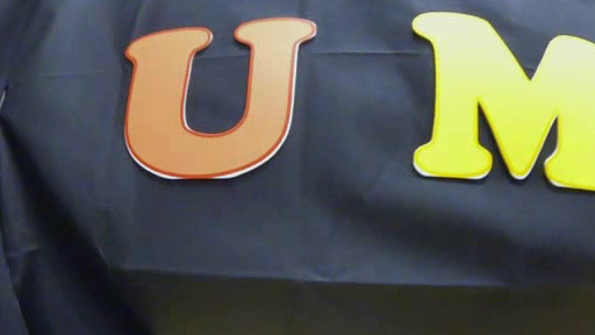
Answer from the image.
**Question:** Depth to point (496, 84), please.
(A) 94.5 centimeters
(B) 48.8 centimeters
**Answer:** (B) 48.8 centimeters

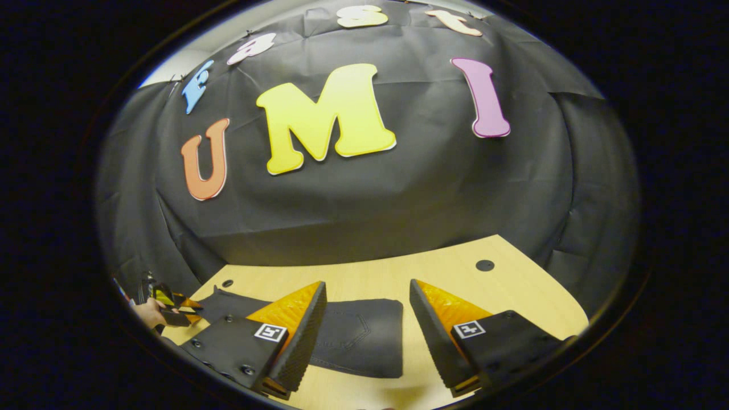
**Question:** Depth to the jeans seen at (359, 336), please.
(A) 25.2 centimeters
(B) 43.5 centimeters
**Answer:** (A) 25.2 centimeters

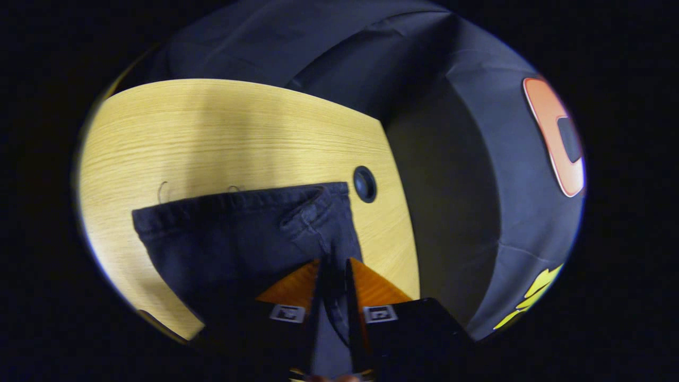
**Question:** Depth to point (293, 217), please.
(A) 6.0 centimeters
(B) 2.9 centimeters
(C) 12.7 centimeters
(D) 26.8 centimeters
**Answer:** (C) 12.7 centimeters

